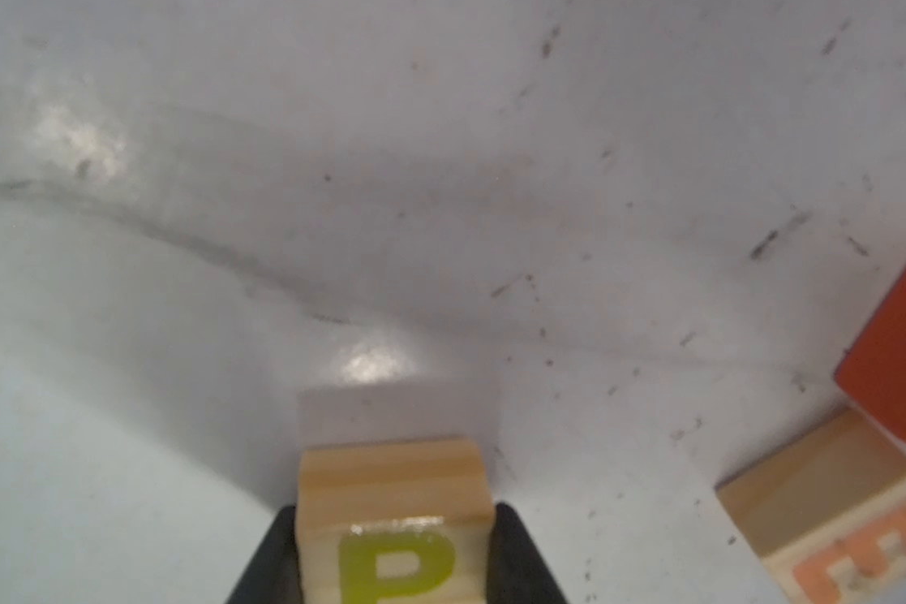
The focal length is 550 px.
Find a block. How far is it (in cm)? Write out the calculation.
Pixel: (393, 520)
Opposite edges: (298, 548), (489, 534)
Size in pixels = sqrt((489 - 298)^2 + (548 - 534)^2) = 192 px
Physical size ≈ 3.0 cm
Distance from the camera = focal length * physical size / size in pixels = 550 * 3.0 / 192 = 8.6 cm
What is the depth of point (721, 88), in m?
0.073
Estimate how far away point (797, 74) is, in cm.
7.4
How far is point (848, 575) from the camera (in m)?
0.101
